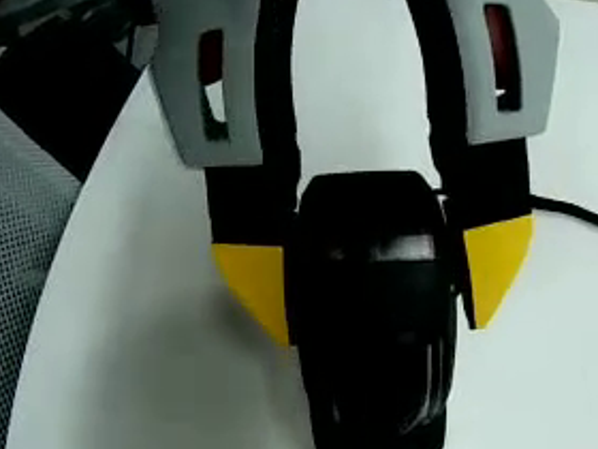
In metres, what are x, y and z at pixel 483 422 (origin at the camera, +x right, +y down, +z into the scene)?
(0.070, 0.077, 0.153)

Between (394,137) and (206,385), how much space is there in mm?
177

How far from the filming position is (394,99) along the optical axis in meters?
0.29

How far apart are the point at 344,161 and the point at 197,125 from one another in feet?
0.51

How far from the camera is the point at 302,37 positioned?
0.37 m

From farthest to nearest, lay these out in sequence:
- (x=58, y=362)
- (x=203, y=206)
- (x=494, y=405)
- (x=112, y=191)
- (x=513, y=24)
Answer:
(x=112, y=191) > (x=203, y=206) > (x=58, y=362) > (x=494, y=405) > (x=513, y=24)

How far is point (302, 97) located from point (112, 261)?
16.7 cm

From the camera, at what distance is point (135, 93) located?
0.36 meters

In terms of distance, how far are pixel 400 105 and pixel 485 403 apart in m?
0.20

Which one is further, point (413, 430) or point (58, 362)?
point (58, 362)

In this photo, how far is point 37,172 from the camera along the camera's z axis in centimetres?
26.7

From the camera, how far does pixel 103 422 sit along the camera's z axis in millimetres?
177

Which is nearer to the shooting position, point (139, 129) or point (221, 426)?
point (221, 426)

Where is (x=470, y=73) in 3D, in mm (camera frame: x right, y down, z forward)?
(38, -36, 95)

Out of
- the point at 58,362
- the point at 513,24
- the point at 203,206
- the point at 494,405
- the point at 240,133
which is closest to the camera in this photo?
the point at 513,24

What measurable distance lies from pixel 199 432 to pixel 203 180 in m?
0.15

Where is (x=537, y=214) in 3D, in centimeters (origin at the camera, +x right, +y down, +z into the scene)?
(12.4, -0.7, 21.4)

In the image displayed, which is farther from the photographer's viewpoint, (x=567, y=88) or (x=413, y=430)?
(x=567, y=88)

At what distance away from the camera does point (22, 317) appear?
0.763 feet

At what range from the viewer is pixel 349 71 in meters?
0.32

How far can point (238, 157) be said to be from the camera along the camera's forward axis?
11.3cm

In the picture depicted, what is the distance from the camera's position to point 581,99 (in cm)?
27.8

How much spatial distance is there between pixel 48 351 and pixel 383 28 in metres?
0.35
